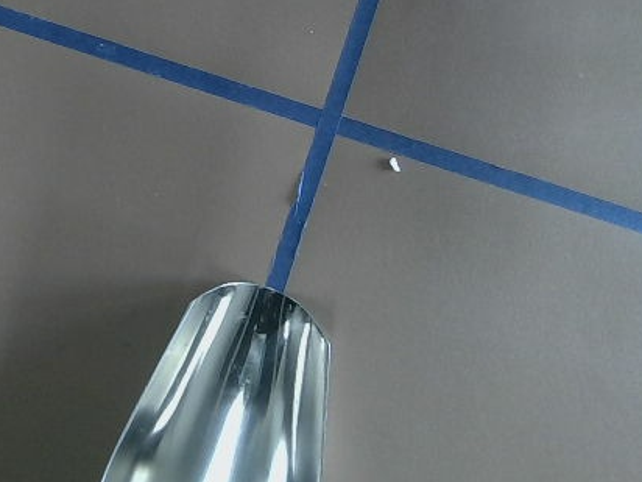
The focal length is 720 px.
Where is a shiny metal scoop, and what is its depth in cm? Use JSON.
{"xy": [222, 442], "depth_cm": 32.8}
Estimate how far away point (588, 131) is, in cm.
36.5
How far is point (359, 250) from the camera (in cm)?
36.1
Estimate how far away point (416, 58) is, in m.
0.367
